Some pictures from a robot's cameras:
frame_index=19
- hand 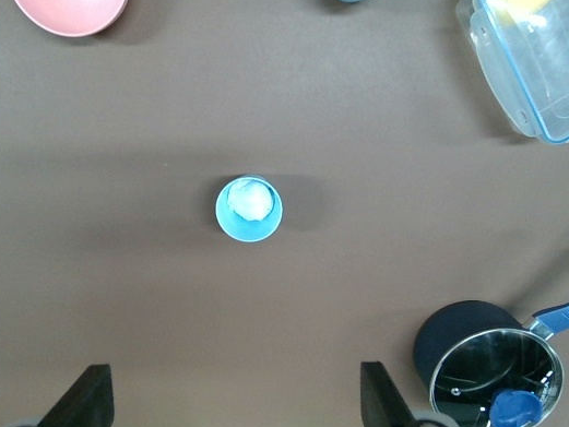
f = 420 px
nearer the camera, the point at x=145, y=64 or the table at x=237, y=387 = point at x=145, y=64
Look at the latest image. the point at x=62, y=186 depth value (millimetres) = 552
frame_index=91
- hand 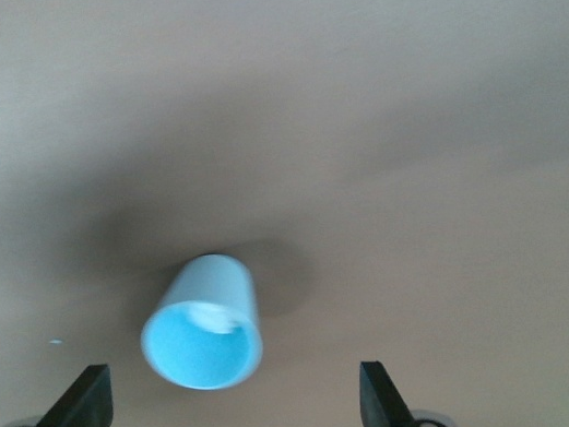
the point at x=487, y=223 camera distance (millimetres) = 337
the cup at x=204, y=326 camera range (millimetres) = 312
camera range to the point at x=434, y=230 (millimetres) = 339
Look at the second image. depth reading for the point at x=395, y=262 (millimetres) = 350
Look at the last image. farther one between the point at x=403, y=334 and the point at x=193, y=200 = point at x=403, y=334
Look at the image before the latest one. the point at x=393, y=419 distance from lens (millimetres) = 115
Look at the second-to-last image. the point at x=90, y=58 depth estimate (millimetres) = 511
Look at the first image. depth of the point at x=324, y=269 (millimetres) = 593
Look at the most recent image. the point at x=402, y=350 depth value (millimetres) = 387
